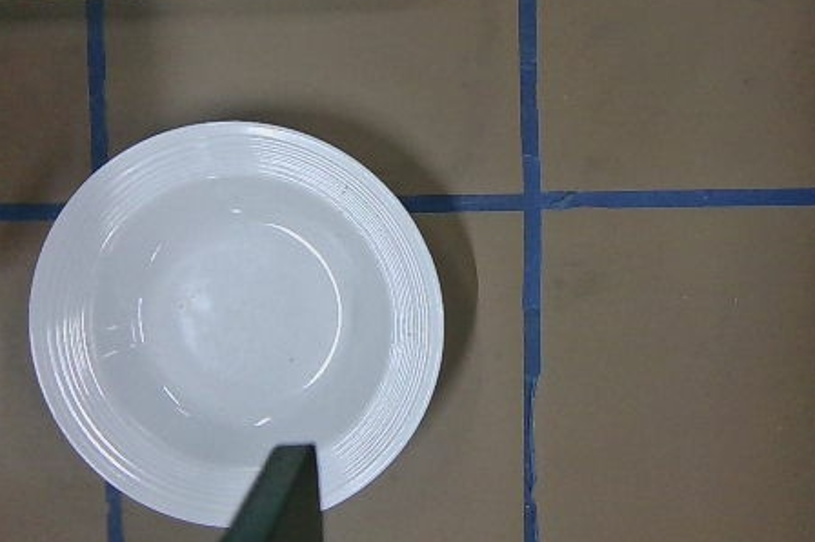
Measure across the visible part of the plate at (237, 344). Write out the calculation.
True size ~ 22.6 cm
Opposite edges: (31, 357), (440, 285)
Size in the image = sqrt((440 - 31)**2 + (357 - 285)**2) = 415 px
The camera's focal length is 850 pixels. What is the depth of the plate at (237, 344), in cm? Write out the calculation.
Distance from the camera = focal length * true size / size in the image = 850 * 22.6 / 415 = 46.3 cm
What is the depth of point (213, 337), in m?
0.484
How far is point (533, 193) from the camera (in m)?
0.488
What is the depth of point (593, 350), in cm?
49.5
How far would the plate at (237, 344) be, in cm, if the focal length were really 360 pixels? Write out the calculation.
Distance from the camera = focal length * true size / size in the image = 360 * 22.6 / 415 = 19.6 cm
